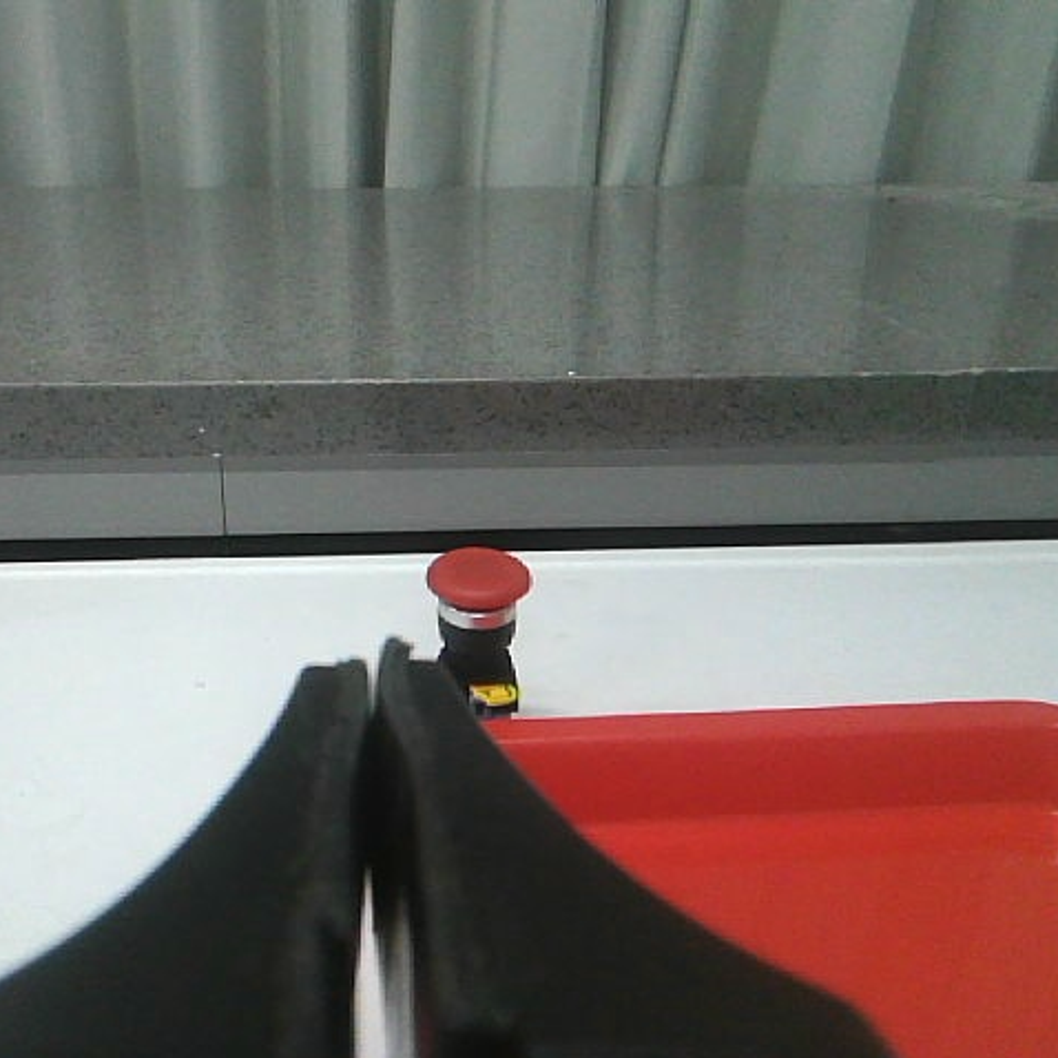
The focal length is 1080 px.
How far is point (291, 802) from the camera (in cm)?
8.7
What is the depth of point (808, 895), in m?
0.351
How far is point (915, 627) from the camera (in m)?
0.509
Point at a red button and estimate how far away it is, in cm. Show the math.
Pixel: (472, 576)
Edges: (428, 578), (530, 578)
Size in the image = 530 - 428 = 102 px
Real size ≈ 3.7 cm
Distance from the camera = focal length · real size / size in the image = 1080 · 3.7 / 102 = 39.2 cm
